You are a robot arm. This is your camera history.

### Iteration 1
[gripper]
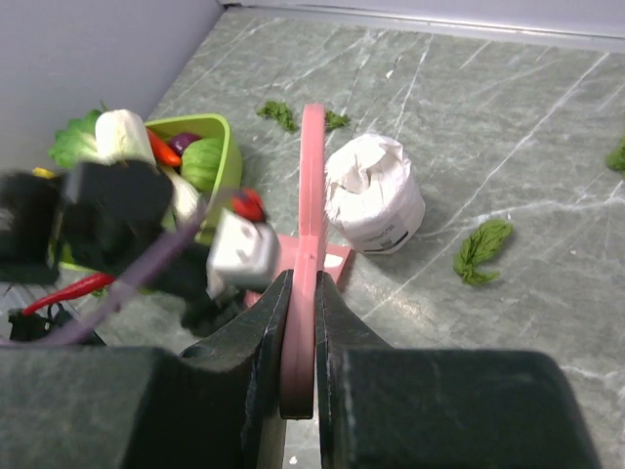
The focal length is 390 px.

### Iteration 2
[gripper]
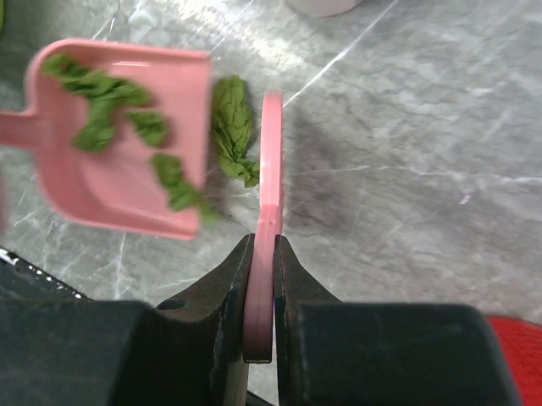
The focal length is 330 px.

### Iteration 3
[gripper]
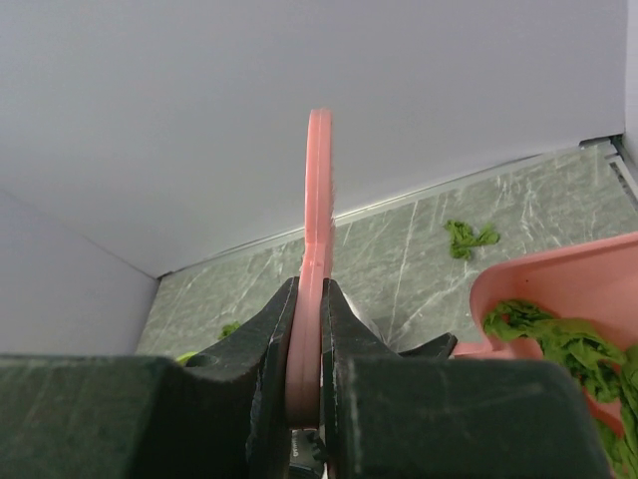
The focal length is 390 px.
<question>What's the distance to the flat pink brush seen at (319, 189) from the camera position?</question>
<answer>Approximately 159 mm.</answer>
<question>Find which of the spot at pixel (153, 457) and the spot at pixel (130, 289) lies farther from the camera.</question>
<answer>The spot at pixel (130, 289) sits farther back.</answer>
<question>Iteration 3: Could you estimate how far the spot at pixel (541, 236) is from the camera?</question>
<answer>Somewhere near 631 mm.</answer>
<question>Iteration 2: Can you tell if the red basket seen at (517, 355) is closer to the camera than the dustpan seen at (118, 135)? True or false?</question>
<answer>True</answer>
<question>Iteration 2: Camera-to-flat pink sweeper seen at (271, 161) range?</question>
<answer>Around 156 mm.</answer>
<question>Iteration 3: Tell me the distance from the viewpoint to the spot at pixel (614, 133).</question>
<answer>Roughly 678 mm.</answer>
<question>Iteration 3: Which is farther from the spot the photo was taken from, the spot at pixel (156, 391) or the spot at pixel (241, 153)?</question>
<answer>The spot at pixel (241, 153) is further away.</answer>
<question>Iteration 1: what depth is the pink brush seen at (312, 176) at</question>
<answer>156 mm from the camera.</answer>
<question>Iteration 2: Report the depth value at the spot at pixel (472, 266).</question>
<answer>282 mm, roughly.</answer>
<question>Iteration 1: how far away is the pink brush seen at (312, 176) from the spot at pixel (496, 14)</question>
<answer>Around 568 mm.</answer>
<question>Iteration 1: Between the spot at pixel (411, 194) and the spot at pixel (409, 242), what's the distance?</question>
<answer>About 85 mm.</answer>
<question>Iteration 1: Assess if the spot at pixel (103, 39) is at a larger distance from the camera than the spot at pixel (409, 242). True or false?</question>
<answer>True</answer>
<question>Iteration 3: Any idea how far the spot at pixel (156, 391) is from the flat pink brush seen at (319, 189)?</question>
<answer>The distance is about 131 mm.</answer>
